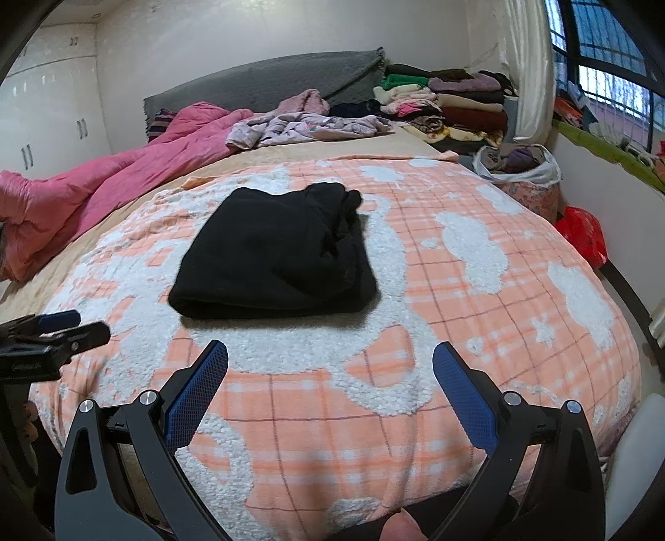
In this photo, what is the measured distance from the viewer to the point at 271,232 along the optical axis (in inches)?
9.69

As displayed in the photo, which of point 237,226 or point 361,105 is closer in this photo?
point 237,226

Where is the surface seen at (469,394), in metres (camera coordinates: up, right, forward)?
(-0.042, 0.048, 0.073)

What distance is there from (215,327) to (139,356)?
97 mm

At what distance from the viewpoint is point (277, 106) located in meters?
1.666

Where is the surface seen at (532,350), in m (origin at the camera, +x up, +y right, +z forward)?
(-0.071, 0.187, 0.174)

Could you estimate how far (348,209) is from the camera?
11.94 inches

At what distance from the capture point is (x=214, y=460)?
0.447 feet

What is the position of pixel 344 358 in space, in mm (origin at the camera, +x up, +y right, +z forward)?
(-69, 11, 200)

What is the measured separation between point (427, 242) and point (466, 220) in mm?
105

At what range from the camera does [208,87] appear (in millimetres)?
1537

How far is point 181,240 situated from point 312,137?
75.4cm

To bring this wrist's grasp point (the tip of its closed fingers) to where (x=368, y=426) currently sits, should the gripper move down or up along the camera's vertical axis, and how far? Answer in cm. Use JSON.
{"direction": "down", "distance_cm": 7.2}

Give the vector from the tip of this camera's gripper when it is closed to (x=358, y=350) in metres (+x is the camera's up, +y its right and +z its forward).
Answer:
(-0.027, 0.021, 0.075)

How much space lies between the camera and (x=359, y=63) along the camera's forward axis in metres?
1.521

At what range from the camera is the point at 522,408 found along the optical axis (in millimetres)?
54

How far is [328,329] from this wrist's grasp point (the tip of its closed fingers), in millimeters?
93

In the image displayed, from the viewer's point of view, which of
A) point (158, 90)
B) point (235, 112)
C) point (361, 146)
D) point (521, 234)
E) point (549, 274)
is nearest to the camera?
point (549, 274)

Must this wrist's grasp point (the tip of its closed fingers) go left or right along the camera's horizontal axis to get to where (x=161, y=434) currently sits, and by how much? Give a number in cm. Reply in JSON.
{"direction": "left", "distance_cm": 5.0}

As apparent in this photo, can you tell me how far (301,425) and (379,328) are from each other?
104 millimetres

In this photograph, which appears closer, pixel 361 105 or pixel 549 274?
pixel 549 274

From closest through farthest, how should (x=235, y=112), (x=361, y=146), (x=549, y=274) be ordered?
(x=549, y=274)
(x=361, y=146)
(x=235, y=112)

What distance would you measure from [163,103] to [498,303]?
102.71 inches

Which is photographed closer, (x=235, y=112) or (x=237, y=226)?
(x=237, y=226)

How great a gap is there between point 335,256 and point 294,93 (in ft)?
6.562

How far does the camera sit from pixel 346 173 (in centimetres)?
55.5

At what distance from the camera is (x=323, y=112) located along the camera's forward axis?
1.497 meters
